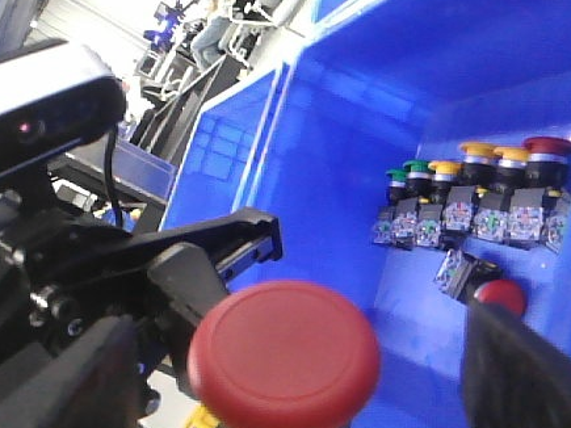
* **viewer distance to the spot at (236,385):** 121 mm
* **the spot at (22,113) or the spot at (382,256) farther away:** The spot at (382,256)
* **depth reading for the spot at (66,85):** 198 mm
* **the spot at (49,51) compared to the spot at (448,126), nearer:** The spot at (49,51)
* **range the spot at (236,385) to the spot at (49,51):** 136 mm
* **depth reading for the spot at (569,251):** 225 mm
